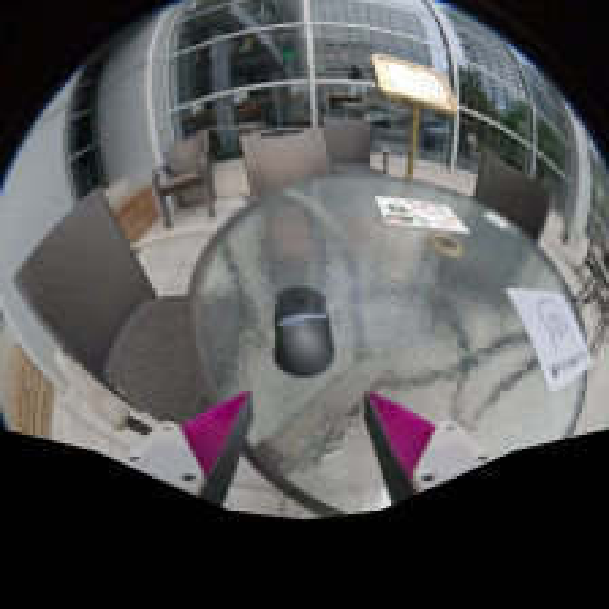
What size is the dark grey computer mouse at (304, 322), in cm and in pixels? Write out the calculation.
True size ≈ 9.6 cm
Edge pixels: (304, 289), (304, 376)
Apparent size = 376 − 289 = 87 px
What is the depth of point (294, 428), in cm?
20.3
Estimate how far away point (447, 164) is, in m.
2.289
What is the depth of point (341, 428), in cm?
19.9
